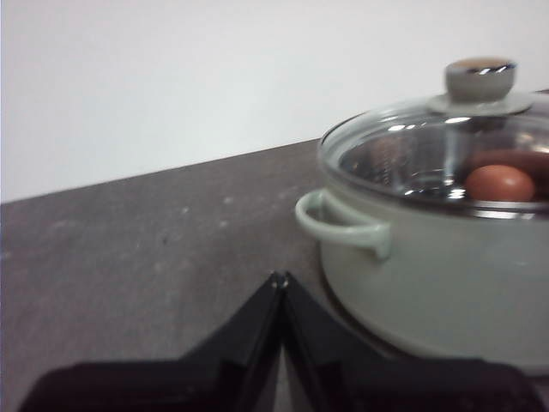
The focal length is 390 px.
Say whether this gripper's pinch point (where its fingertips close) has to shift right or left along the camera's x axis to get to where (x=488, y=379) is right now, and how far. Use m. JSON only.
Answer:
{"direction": "right", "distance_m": 0.028}

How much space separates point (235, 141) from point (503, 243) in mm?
606

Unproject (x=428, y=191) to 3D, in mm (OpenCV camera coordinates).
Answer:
(148, -15, 392)

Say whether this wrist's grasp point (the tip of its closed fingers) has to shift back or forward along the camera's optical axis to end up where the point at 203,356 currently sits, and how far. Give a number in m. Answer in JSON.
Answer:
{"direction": "back", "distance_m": 0.054}

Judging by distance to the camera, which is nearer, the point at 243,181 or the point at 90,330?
the point at 90,330

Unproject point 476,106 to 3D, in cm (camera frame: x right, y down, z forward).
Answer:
(13.0, -6.6, 26.1)

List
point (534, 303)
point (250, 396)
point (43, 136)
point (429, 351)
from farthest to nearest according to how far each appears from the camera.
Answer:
point (43, 136)
point (429, 351)
point (534, 303)
point (250, 396)

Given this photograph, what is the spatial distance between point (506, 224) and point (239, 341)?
0.17 meters

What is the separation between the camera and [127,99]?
0.68 metres

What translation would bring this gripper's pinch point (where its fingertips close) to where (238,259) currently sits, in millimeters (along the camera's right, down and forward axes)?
(-47, 33, 307)

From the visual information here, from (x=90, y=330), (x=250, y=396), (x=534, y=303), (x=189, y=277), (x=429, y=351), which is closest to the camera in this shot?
(x=250, y=396)

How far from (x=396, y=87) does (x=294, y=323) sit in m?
0.77

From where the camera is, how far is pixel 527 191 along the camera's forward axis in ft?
1.13

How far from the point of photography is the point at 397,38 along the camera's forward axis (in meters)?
0.74

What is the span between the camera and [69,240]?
0.53 meters

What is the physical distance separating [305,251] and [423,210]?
0.759 ft

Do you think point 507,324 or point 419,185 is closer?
point 507,324

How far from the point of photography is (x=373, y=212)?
241 millimetres

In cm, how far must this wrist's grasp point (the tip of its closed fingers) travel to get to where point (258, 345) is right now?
4.8

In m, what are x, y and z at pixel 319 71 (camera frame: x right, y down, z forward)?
(0.072, -0.254, 0.733)

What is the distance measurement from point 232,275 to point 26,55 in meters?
0.51

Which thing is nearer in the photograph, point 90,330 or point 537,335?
point 537,335

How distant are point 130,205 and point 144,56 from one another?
255mm

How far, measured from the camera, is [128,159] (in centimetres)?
72.1

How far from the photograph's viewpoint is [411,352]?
0.894 feet

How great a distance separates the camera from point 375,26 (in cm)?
71.6

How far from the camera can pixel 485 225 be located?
8.10 inches
